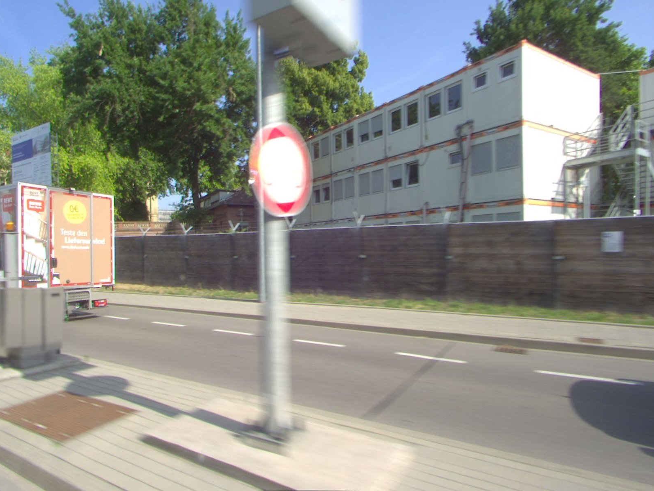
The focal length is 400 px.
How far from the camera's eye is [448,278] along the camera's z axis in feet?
35.3

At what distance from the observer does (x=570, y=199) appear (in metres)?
17.3

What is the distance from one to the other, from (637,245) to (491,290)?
3.04 meters

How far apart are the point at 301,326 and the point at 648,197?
1462 cm

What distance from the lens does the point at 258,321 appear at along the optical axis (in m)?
9.47

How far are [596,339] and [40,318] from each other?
27.1ft

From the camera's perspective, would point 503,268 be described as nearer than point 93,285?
No

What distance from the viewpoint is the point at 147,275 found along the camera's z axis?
54.5ft

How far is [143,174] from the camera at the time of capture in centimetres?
6732

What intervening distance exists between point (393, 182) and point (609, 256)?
12966 mm

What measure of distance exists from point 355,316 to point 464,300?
310cm

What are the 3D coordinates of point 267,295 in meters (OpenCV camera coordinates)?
(-1.97, 1.57, 13.04)

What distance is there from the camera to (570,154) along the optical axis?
17.2 m

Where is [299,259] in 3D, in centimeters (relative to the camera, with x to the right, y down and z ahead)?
(-91, 42, 1299)

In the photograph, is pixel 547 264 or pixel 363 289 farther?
pixel 363 289

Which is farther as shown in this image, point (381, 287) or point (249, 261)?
point (249, 261)

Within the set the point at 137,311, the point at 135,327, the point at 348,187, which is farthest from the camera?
the point at 348,187

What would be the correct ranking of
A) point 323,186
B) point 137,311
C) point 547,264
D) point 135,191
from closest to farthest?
point 547,264 < point 137,311 < point 323,186 < point 135,191

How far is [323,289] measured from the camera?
12.5 metres

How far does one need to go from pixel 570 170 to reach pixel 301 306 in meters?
13.4

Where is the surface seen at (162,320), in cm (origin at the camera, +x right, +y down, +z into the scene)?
(-403, 177, 956)

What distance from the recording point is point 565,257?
374 inches

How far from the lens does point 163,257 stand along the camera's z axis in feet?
53.1
